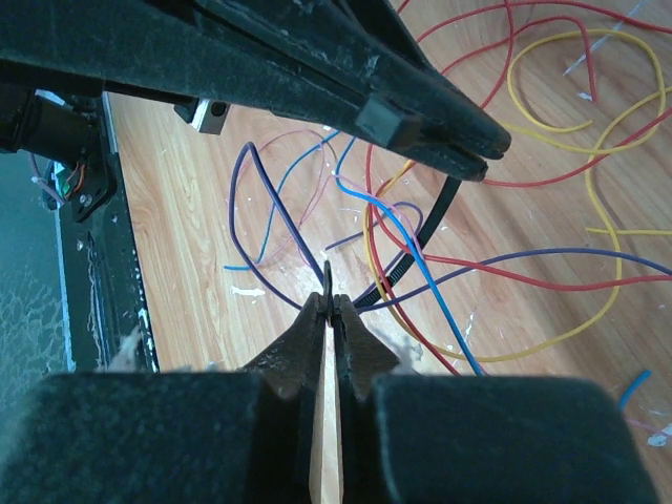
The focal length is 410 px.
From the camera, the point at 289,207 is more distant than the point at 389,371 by 0.218 metres.
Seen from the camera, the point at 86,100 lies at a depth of 0.505 metres.
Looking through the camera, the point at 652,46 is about 0.198 metres away.
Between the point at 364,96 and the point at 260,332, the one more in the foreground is the point at 364,96.
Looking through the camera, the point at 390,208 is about 0.253 metres away.
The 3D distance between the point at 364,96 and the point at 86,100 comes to 0.551 metres.
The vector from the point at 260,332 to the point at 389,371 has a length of 0.220 metres.
